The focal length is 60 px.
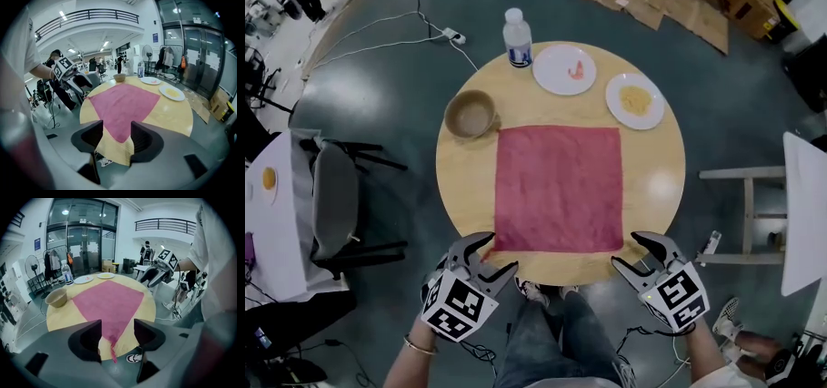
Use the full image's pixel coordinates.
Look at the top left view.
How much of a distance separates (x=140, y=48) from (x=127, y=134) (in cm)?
382.9

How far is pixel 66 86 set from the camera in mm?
223

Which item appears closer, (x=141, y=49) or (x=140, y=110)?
(x=140, y=110)

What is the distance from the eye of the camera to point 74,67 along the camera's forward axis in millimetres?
213

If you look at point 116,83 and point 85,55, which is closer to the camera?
point 116,83

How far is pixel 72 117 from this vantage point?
3.516 feet

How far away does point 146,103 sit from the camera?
0.22 meters

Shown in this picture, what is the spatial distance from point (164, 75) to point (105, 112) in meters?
3.06

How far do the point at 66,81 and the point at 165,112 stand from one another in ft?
1.38

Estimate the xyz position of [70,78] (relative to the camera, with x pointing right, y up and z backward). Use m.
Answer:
(-0.218, 0.071, -0.207)

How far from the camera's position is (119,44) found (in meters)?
4.33

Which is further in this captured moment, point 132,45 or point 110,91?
point 132,45

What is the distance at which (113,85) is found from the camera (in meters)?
0.41

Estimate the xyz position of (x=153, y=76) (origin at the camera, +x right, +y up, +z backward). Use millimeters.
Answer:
(1888, 879, -2549)

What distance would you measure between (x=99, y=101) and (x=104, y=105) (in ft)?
0.14

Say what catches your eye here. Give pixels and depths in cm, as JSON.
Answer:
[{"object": "towel", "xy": [124, 105], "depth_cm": 22.9}]

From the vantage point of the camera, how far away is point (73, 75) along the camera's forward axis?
8.82 inches

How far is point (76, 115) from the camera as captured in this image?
112.3cm
